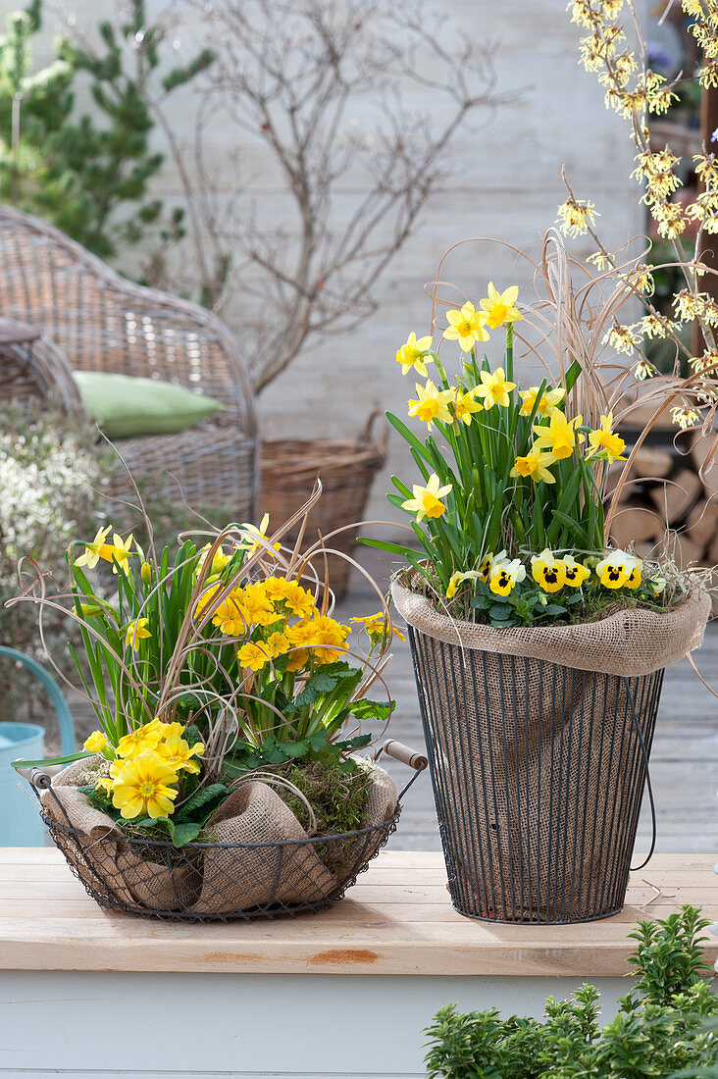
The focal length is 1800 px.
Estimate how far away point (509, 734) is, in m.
1.710
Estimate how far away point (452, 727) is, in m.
1.745
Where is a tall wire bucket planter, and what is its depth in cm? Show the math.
Pixel: (536, 764)
Opposite edges: (520, 632), (558, 923)
Size in pixels = √((558 - 520)² + (923 - 632)²) = 293 px
True size ≈ 28.2 cm
Distance from the camera = focal length × true size / size in pixels = 1800 × 28.2 / 293 = 173.2 cm
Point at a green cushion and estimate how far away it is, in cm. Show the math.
Pixel: (140, 405)
Opposite edges: (80, 395), (223, 408)
Size in pixels = √((223 - 80)² + (408 - 395)²) = 144 px
True size ≈ 33.6 cm
Distance from the camera = focal length × true size / size in pixels = 1800 × 33.6 / 144 = 420.0 cm
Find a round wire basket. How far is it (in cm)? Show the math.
Pixel: (217, 866)
Opposite edges: (72, 870), (376, 853)
Size in pixels = √((376 - 72)² + (870 - 853)²) = 304 px
True size ≈ 29.0 cm
Distance from the camera = focal length × true size / size in pixels = 1800 × 29.0 / 304 = 171.7 cm
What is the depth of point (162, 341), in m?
4.791
